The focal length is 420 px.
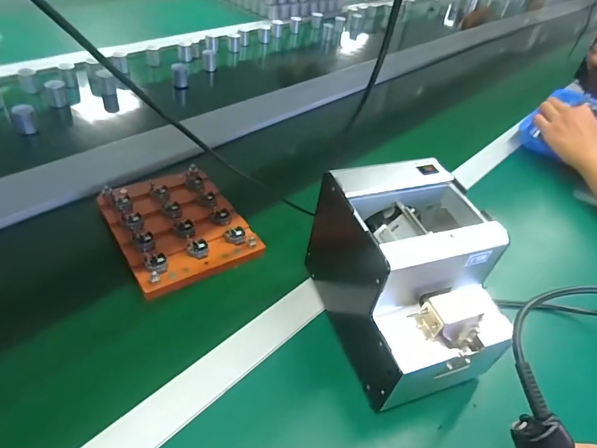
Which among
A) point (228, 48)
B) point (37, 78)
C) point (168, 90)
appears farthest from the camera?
point (228, 48)

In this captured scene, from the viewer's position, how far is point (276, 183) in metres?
1.253

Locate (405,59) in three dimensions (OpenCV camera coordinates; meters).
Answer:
(0.405, -0.624, 1.593)

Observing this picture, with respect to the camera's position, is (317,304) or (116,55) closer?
(317,304)

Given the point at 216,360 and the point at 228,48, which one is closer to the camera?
the point at 216,360

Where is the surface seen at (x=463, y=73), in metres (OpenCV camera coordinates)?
(0.813, -0.741, 2.079)

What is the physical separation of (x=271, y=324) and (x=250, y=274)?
0.327ft

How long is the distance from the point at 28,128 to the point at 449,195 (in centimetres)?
61.9

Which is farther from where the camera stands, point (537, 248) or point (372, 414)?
point (537, 248)

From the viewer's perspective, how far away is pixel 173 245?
49.5cm

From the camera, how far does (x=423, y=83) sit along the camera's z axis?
206.1 centimetres

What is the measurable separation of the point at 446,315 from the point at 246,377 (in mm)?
186

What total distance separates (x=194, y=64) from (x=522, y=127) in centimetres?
69.7

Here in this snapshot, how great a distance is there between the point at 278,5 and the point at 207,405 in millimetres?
1131

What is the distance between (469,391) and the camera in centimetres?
41.5

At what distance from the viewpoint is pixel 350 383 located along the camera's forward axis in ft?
1.288

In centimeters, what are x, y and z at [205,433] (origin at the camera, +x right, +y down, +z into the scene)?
(-7.7, 17.3, 34.8)

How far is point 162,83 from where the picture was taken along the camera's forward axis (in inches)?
35.52

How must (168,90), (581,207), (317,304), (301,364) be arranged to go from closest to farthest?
(301,364) < (317,304) < (581,207) < (168,90)

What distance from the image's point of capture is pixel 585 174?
2.217 ft

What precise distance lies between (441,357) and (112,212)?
1.347 ft

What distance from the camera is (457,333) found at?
0.353 metres

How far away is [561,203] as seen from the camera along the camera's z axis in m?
0.681
